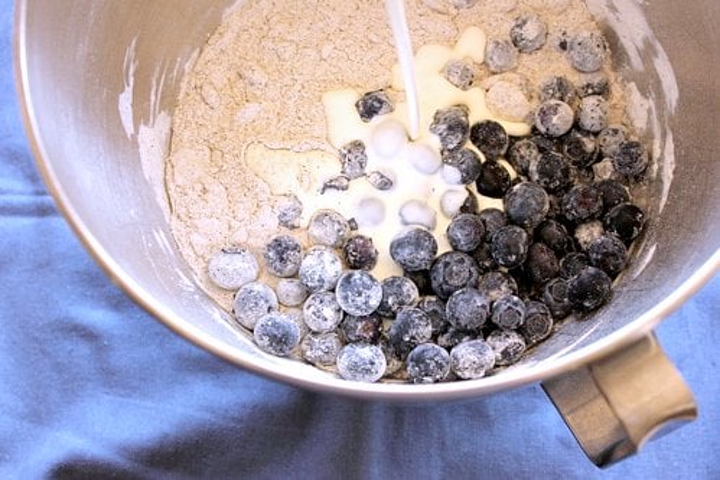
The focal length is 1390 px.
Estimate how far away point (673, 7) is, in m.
0.426
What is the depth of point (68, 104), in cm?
39.5
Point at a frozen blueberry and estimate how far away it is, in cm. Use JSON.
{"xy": [233, 268], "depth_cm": 41.7}
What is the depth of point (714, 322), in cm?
43.4
